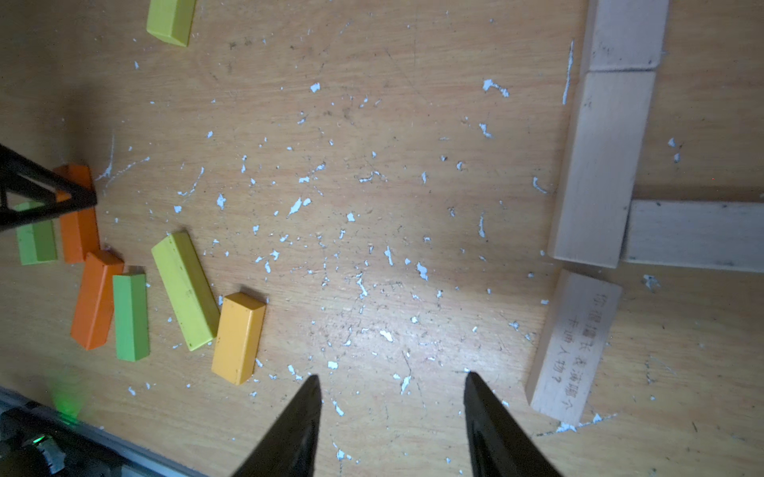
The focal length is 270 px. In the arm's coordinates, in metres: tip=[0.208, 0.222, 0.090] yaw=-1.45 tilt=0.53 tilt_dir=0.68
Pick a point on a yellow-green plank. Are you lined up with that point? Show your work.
Yellow-green plank: pixel (197, 313)
Going straight down, the gripper lands at: (424, 316)
Error right in the picture ≈ -0.182 m
Error up in the picture ≈ -0.010 m
Picture right, in the arm's axes = (cos(yaw), sin(yaw)) = (cos(-1.45), sin(-1.45)) = (0.121, -0.993)
Picture up, in the arm's axes = (-sin(yaw), cos(yaw)) = (0.993, 0.121)
Move = error right × picture right + error up × picture up = -0.182 × (0.121, -0.993) + (-0.010) × (0.993, 0.121) = (-0.032, 0.180) m
Goal = tip + move = (0.208, 0.222) + (-0.032, 0.180) = (0.176, 0.402) m
Length of the move = √((-0.032)² + 0.180²) = 0.183 m
Lined up (within 0.02 m)? 0.183 ≥ 0.02, so no
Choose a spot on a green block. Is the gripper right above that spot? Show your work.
Green block: pixel (131, 313)
Going straight down, the gripper lands at: (424, 316)
Error right in the picture ≈ -0.264 m
Error up in the picture ≈ -0.018 m
Picture right, in the arm's axes = (cos(yaw), sin(yaw)) = (cos(-1.45), sin(-1.45)) = (0.121, -0.993)
Picture up, in the arm's axes = (-sin(yaw), cos(yaw)) = (0.993, 0.121)
Move = error right × picture right + error up × picture up = -0.264 × (0.121, -0.993) + (-0.018) × (0.993, 0.121) = (-0.050, 0.260) m
Goal = tip + move = (0.208, 0.222) + (-0.050, 0.260) = (0.158, 0.482) m
Length of the move = √((-0.050)² + 0.260²) = 0.265 m
Lined up (within 0.02 m)? 0.265 ≥ 0.02, so no
